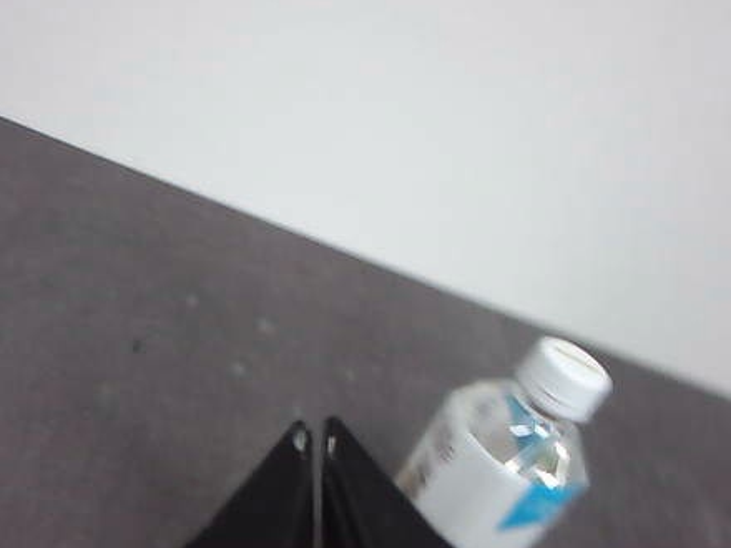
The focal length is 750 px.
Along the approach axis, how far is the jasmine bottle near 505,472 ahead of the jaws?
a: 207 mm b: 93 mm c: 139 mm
c: 139 mm
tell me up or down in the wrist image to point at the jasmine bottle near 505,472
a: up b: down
b: down
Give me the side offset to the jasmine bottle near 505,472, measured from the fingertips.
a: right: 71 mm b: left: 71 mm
a: right: 71 mm
